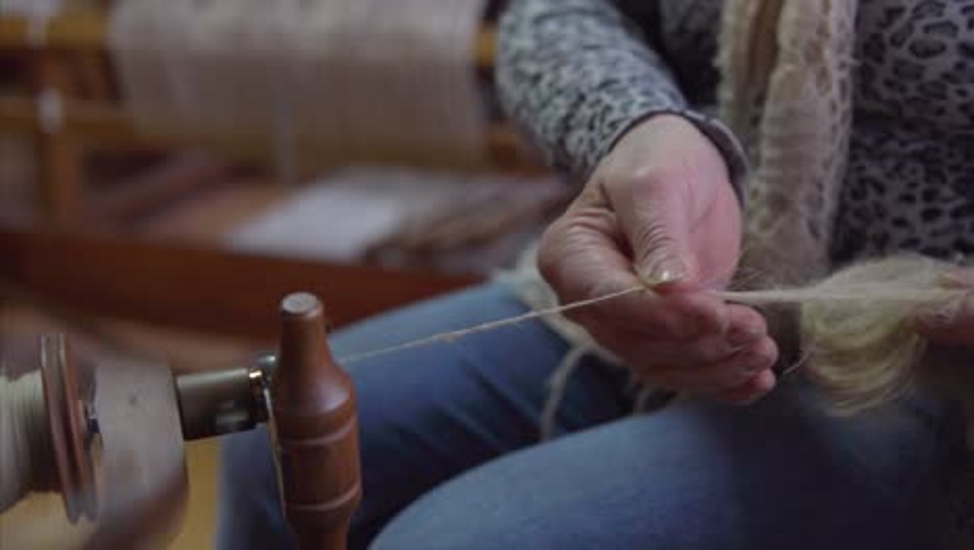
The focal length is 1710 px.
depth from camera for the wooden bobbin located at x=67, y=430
27.1 inches
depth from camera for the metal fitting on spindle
28.9 inches
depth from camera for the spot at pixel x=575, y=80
38.4 inches
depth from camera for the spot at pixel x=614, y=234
33.9 inches
